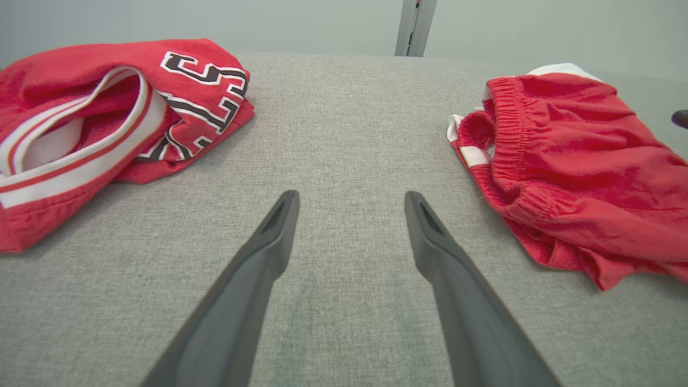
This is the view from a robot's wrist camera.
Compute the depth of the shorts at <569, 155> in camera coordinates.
I'd say 0.162 metres.
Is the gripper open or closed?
The gripper is open.
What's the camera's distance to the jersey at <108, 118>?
Close to 0.161 metres.
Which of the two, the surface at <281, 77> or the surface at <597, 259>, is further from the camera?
The surface at <281, 77> is further away.
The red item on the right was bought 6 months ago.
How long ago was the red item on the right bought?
6 months ago
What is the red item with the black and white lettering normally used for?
It is normally worn as clothing, likely for sports.
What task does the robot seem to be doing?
Handling clothes, perhaps sorting or folding
